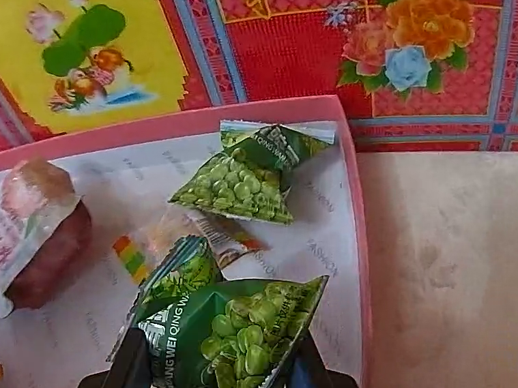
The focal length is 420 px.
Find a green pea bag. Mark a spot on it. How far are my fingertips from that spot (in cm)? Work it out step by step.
Where the fingertips would meet: pixel (224, 344), depth ≈ 12.9 cm
Green pea bag: pixel (244, 181), depth ≈ 17.9 cm
Ahead = object depth − fingertip depth = 17.9 − 12.9 = 5.0 cm
Right of the fingertips ≈ 0.9 cm
Down from the fingertips ≈ -5.7 cm
Straight-line distance = √(ahead² + right² + down²) = √(5.0² + 0.9² + (-5.7)²) = 7.6 cm
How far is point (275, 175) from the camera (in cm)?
18.2
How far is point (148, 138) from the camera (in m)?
0.242
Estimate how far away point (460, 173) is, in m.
0.193
